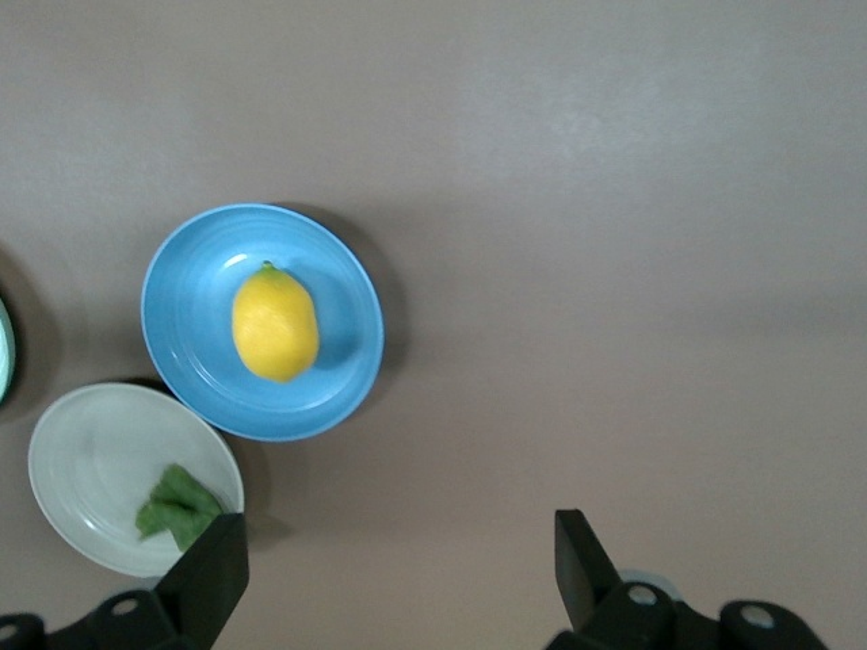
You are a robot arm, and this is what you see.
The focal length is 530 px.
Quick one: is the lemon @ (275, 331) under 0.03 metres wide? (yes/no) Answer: no
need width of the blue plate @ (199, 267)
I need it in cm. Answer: roughly 19.5 centimetres
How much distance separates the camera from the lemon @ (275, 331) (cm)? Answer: roughly 37.4 centimetres
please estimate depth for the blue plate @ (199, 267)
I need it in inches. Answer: roughly 16.4 inches
